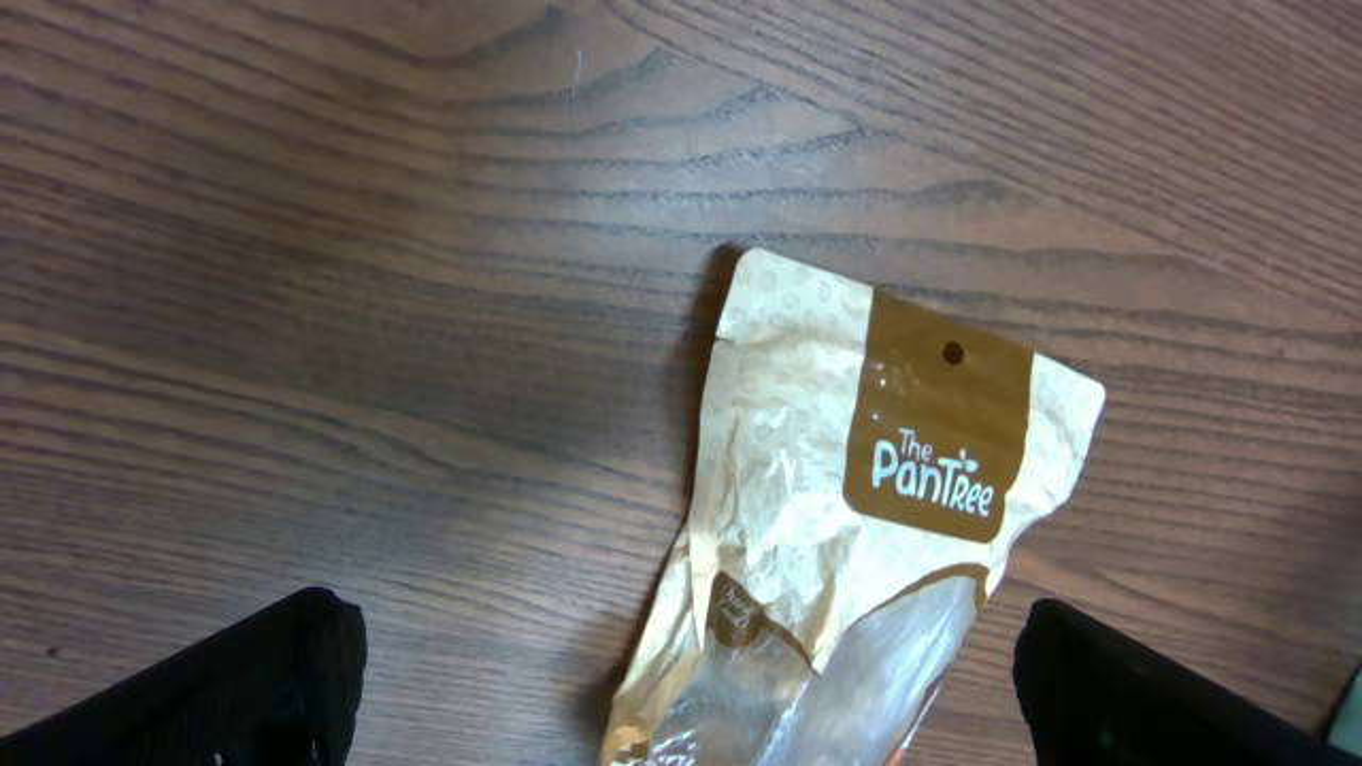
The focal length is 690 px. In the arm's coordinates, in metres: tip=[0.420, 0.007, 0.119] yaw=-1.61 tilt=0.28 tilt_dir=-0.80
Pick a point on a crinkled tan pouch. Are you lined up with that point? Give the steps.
Crinkled tan pouch: at (897, 428)
Spot straight below the gripper: (600, 392)
Error right in the image ~ 0.084 m
Error up in the image ~ -0.007 m
Image right, in the arm's axes = (cos(yaw), sin(yaw)) = (cos(-1.61), sin(-1.61)) = (-0.039, -0.999)
Image up, in the arm's axes = (-sin(yaw), cos(yaw)) = (0.999, -0.039)
Move = error right * image right + error up * image up = 0.084 * (-0.039, -0.999) + (-0.007) * (0.999, -0.039) = (-0.010, -0.084) m
Goal = tip + move = (0.420, 0.007) + (-0.010, -0.084) = (0.410, -0.077) m
Length of the move = sqrt((-0.010)**2 + (-0.084)**2) = 0.085 m
Lined up (within 0.02 m)? 0.085 >= 0.02, so no
